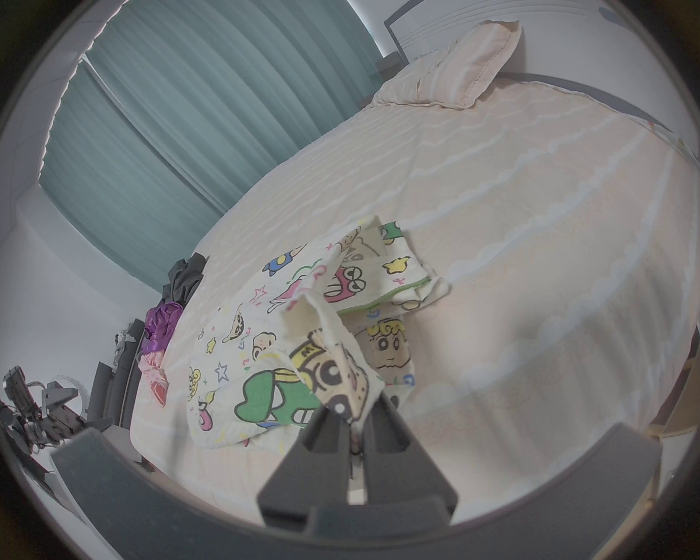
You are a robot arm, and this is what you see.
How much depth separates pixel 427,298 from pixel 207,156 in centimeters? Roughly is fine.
96
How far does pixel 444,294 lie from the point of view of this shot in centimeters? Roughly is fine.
13
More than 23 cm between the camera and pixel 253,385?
no
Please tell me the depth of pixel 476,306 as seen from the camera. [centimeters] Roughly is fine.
12
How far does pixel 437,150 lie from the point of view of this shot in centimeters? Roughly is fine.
25
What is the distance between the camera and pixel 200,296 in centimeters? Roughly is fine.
46
